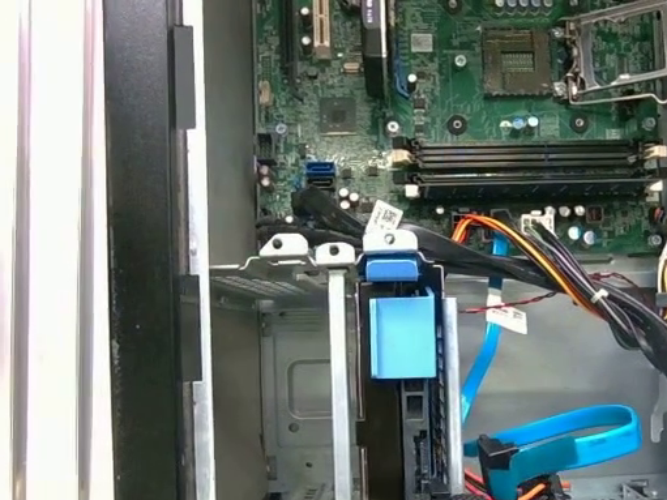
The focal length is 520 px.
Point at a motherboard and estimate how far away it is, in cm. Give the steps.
Pixel: (428, 107)
Edges: (257, 127), (658, 127)
Span in the image = 658 - 257 = 401 px
Actual span: about 24.3 cm
Depth = focal length * actual span / span in the image = 520 * 24.3 / 401 = 31.5 cm
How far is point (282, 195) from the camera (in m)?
0.306
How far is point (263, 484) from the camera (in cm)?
29.9
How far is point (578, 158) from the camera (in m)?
0.306
